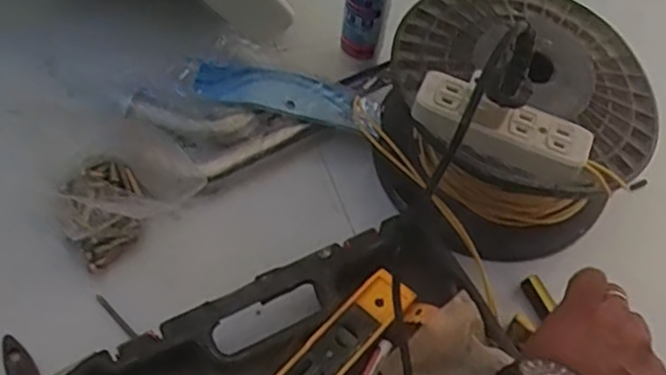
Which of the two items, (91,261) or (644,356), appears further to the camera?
(91,261)

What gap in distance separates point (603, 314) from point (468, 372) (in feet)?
0.482

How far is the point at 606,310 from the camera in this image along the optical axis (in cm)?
44.5

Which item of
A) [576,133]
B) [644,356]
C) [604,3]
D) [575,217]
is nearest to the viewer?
[644,356]

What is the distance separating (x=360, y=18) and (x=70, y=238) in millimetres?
369

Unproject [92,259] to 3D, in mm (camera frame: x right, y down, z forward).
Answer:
(-219, 66, 633)

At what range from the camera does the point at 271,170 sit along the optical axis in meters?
0.724

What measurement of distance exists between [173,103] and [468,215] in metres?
0.312

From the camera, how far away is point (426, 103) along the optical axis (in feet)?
1.838

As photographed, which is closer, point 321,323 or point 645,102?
point 321,323

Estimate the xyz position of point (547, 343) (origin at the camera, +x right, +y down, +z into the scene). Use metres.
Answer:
(0.131, 0.095, 0.425)

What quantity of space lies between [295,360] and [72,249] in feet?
0.852

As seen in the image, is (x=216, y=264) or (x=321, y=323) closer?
(x=321, y=323)

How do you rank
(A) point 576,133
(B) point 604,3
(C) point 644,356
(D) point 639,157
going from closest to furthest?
(C) point 644,356 → (A) point 576,133 → (D) point 639,157 → (B) point 604,3

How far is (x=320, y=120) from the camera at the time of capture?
28.34 inches

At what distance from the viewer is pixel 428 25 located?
649mm

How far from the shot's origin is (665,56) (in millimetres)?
960

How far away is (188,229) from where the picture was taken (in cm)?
67.1

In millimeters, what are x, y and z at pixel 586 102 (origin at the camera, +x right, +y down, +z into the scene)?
(226, -76, 618)

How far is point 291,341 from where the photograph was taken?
1.845ft

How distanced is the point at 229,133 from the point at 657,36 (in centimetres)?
62.8

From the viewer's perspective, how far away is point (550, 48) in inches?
24.80

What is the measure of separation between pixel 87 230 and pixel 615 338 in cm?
45.2
